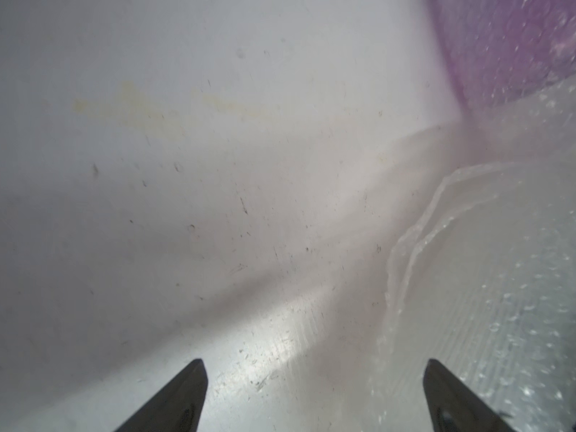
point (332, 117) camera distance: 164 millimeters
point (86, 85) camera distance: 116 millimeters
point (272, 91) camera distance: 149 millimeters
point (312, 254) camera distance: 156 millimeters
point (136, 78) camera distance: 123 millimeters
